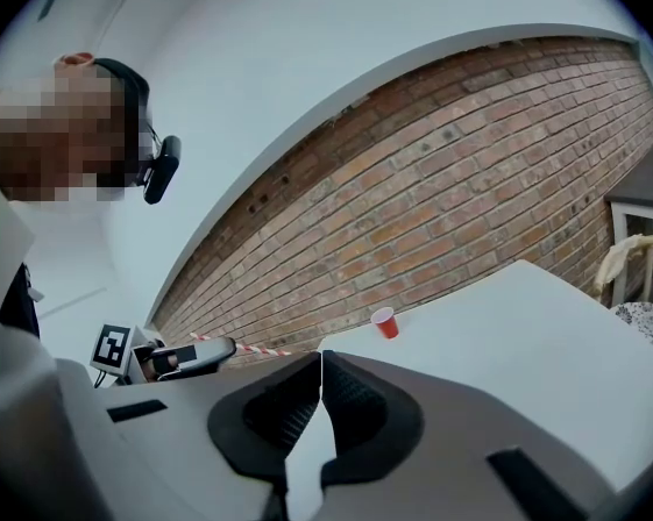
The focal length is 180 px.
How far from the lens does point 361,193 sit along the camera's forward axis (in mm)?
558

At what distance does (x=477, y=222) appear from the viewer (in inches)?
18.06

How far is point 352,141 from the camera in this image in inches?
20.42

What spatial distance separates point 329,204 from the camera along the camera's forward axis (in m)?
0.599

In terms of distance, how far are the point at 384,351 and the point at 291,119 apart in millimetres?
731

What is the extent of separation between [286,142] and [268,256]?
1.491ft

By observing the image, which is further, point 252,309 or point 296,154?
point 252,309

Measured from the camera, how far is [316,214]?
2.048 feet

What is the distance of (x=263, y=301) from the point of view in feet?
2.689

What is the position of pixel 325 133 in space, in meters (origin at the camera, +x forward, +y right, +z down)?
(0.536, -0.002, -0.445)

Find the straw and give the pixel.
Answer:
(240,345)

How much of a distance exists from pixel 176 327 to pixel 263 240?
1.557 meters

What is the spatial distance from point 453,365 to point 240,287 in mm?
913

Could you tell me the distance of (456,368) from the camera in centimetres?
28.6

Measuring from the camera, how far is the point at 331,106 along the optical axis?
422 mm

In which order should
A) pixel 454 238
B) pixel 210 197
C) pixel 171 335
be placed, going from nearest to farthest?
pixel 454 238
pixel 210 197
pixel 171 335

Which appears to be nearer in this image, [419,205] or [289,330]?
[419,205]

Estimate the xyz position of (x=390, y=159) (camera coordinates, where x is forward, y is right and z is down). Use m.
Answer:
(0.500, 0.205, -0.320)
